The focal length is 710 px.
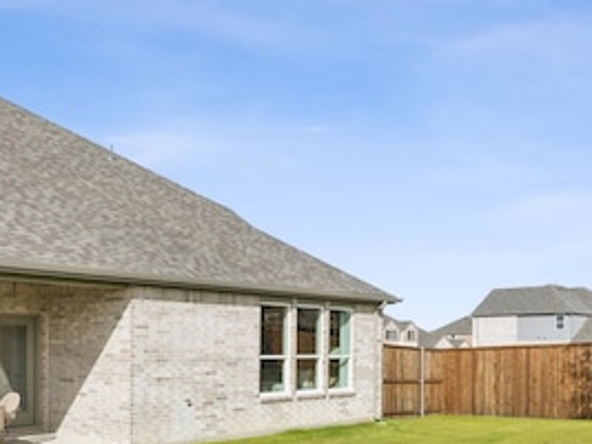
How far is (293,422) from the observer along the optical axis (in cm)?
1535

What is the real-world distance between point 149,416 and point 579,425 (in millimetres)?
10871

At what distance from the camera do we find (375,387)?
17.9 meters

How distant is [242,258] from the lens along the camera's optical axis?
51.9 feet

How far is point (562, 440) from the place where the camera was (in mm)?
14371

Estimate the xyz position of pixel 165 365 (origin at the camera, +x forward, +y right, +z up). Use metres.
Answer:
(12.79, -2.44, -2.65)

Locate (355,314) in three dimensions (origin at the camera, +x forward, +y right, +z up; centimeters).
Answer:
(1756, 142, -230)

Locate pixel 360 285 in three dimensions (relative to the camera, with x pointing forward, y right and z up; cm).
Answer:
(1818, 157, -165)

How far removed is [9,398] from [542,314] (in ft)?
160

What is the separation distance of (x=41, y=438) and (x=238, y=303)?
15.4 ft

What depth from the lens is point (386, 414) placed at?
19858mm

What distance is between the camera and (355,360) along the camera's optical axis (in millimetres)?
17457

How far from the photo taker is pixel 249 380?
14.4 metres

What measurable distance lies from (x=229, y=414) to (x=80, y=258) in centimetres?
447

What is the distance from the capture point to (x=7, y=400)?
1101cm

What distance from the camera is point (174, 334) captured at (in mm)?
13044

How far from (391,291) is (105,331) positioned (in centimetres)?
854

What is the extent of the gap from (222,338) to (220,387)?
0.97 metres
